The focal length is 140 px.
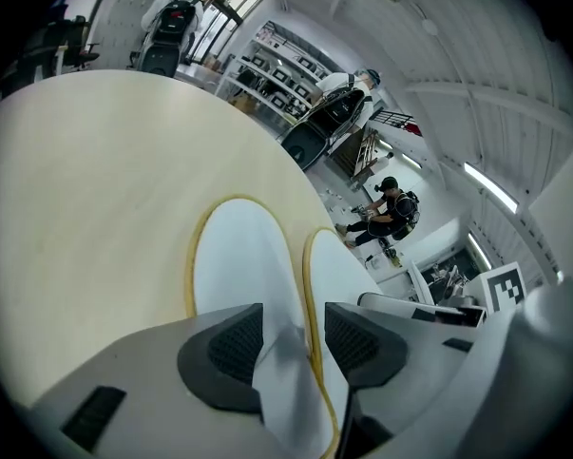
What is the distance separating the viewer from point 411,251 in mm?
3582

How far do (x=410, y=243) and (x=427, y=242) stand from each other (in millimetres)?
539

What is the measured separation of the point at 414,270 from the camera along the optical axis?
1089mm

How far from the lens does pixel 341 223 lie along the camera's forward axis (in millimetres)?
2642

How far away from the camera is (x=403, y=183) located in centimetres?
426.1

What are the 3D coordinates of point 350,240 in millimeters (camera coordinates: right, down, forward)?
(1150, 205, 2453)

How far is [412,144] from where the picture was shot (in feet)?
11.798

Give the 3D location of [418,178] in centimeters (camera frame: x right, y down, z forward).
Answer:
(461.2, -186.5, 377.3)

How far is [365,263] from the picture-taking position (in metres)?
2.398

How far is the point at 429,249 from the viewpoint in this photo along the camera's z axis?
3355 mm

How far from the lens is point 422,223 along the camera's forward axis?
3387 mm

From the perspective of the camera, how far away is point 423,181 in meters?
3.603

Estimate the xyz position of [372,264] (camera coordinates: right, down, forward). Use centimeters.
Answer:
(168.3, 69.5, 252.1)
